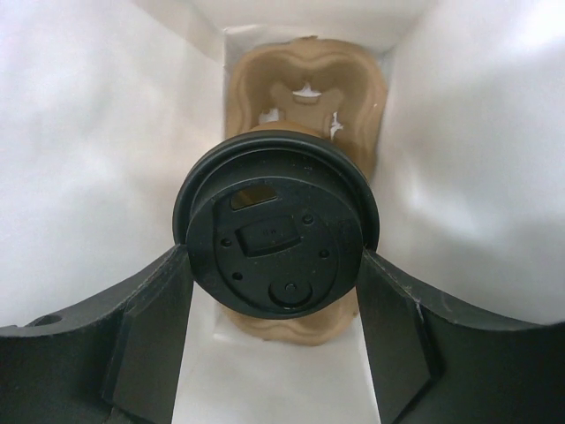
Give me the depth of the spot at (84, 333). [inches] Approximately 2.5 in
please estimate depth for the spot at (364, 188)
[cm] Approximately 13.7 cm
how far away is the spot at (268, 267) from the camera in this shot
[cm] Approximately 14.2 cm
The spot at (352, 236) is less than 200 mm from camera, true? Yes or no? Yes
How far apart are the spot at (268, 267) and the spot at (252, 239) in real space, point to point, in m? Approximately 0.013 m
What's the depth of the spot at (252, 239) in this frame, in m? Approximately 0.138 m
